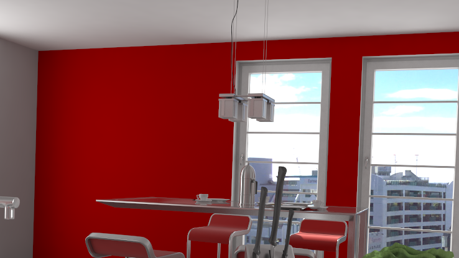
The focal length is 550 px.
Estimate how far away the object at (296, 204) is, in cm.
389.7
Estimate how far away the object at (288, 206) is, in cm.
338.6
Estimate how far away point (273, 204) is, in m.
3.635
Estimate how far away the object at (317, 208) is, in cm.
351.8
